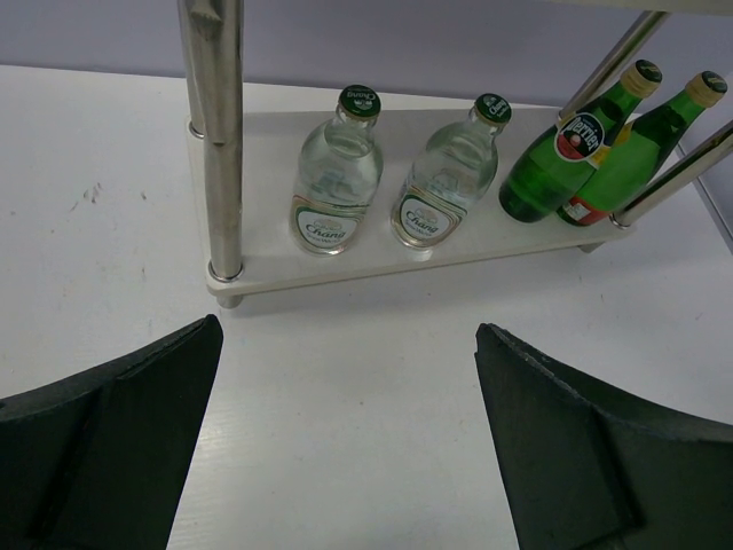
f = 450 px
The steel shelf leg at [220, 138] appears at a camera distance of 0.24m.
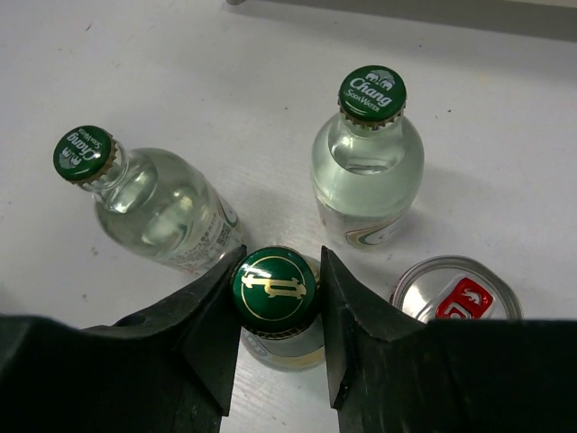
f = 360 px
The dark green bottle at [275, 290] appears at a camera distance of 0.11m.
